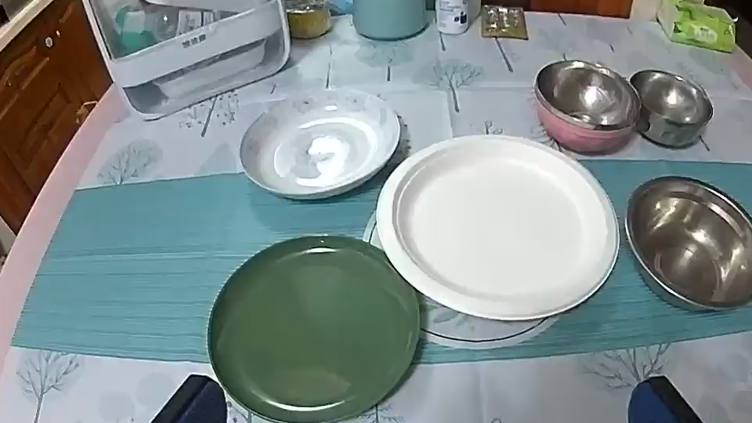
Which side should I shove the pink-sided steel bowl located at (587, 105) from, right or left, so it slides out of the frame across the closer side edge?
left

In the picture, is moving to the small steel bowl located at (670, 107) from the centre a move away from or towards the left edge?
away from

